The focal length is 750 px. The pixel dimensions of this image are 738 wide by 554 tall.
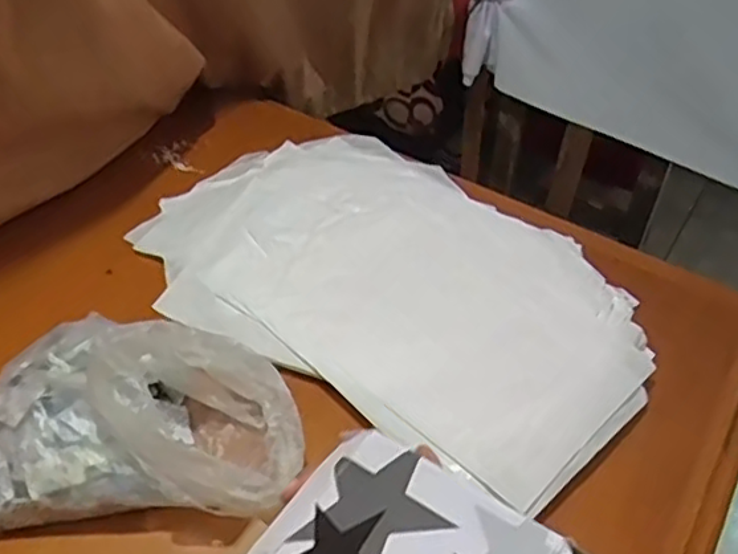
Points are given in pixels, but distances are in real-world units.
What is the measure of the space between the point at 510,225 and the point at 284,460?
1.277 feet

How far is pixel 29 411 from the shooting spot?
0.59 m

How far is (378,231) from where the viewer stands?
0.81 m

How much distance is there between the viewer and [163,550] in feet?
1.88

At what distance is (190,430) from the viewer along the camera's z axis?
655 millimetres

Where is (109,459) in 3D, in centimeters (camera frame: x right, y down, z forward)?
(-19.8, 13.9, 58.0)

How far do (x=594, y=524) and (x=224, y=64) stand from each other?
0.74 m

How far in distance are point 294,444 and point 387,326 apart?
0.16 meters

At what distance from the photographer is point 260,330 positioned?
717mm

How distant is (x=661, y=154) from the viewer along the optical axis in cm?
113.9

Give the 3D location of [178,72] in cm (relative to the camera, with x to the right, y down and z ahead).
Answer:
(-23.0, -24.7, 91.2)

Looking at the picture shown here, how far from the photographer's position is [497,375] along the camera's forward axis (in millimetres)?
675

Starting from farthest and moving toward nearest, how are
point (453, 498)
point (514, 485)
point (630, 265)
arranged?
point (630, 265) > point (514, 485) > point (453, 498)

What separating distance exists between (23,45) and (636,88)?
0.83 m

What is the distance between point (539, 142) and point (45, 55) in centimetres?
122.7

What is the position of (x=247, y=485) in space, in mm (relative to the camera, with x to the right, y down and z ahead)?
(-90, 154, 555)

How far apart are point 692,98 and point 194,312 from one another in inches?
28.99

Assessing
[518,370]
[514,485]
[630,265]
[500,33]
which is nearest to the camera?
[514,485]

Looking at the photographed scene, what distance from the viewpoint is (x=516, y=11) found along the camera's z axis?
3.572 feet

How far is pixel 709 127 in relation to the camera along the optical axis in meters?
1.05

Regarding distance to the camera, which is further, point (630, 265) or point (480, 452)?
point (630, 265)

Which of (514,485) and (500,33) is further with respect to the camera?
(500,33)

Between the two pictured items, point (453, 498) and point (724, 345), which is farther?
point (724, 345)
